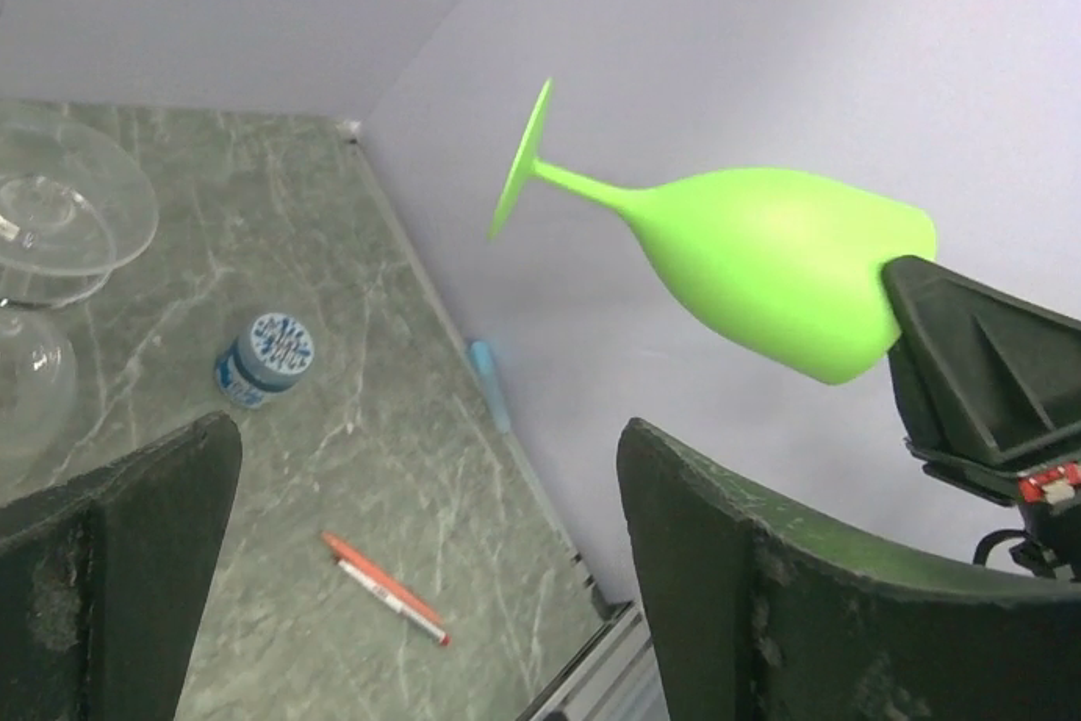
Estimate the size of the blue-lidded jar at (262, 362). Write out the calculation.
Real span ≈ 9.0 cm
Opposite edges: (228, 397), (301, 324)
Span in the image = sqrt((301 - 228)^2 + (397 - 324)^2) = 103 px
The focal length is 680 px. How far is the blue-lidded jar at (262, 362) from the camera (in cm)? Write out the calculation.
Distance from the camera = focal length * real span / span in the image = 680 * 9.0 / 103 = 59.4 cm
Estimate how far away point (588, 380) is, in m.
0.774
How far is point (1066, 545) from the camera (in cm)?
24.9
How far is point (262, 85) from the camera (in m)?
0.748
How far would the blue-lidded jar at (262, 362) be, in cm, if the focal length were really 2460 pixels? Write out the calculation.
Distance from the camera = focal length * real span / span in the image = 2460 * 9.0 / 103 = 215.0 cm
